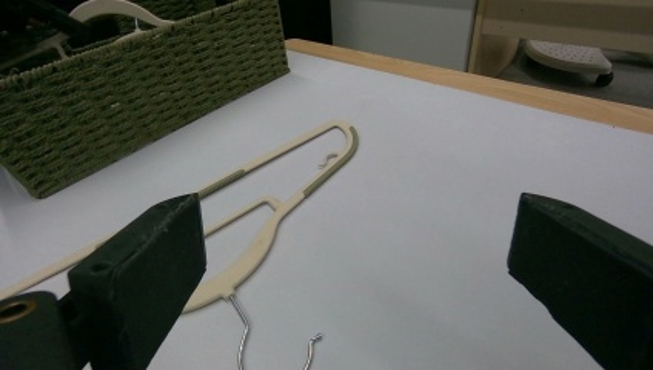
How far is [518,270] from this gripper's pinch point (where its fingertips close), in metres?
0.05

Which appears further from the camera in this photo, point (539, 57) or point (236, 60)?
point (539, 57)

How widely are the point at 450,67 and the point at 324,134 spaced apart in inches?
52.07

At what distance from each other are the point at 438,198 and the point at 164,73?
1.134 ft

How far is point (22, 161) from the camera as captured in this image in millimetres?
336

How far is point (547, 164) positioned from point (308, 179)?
0.22m

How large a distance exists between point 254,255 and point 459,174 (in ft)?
0.65

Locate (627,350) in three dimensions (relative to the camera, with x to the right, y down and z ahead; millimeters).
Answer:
(57, 31, 63)

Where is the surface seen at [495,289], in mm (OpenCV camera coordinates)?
(113, 70, 223)

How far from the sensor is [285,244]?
0.899ft

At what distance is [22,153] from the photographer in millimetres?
334

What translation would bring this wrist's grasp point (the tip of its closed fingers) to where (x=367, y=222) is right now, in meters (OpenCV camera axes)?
(0.026, 0.025, 0.168)

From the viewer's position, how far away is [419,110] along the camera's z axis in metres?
0.41

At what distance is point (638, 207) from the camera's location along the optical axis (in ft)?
0.85

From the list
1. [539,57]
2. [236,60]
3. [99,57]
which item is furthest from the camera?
[539,57]

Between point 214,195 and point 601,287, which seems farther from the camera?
point 214,195

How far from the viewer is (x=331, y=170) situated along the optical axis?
0.33 metres

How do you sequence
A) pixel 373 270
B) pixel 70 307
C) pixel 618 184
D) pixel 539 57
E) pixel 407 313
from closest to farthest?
pixel 70 307 < pixel 407 313 < pixel 373 270 < pixel 618 184 < pixel 539 57

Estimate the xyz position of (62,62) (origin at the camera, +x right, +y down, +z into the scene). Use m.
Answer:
(-0.261, -0.121, 0.329)

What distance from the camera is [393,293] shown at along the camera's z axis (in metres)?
0.23

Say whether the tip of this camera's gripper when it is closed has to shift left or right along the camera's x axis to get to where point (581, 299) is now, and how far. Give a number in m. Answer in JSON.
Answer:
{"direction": "right", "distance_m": 0.046}

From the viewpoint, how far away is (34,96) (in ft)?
1.06

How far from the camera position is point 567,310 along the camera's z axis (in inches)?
2.96

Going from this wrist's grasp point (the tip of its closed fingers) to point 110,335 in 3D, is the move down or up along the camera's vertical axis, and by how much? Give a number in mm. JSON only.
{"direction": "down", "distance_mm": 20}

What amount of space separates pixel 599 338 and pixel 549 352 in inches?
6.12

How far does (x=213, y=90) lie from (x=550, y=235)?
453 mm

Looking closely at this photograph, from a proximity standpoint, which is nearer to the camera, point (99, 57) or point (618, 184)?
point (618, 184)
